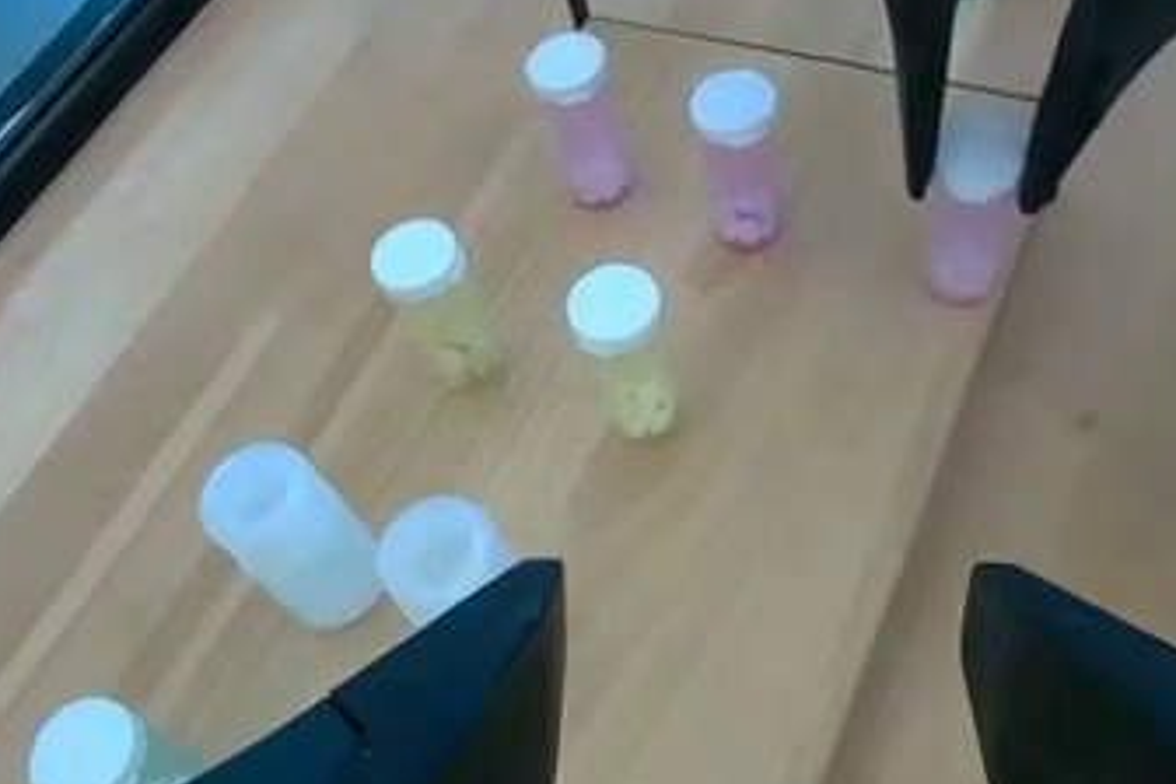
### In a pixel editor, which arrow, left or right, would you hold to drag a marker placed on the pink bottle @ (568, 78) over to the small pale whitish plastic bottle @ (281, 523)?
left

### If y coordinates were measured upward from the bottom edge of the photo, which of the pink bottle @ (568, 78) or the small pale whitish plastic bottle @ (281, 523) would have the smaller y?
the small pale whitish plastic bottle

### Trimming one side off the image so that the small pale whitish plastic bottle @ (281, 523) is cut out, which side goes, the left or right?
left

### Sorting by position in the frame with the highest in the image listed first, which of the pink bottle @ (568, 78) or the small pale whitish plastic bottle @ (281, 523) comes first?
the pink bottle

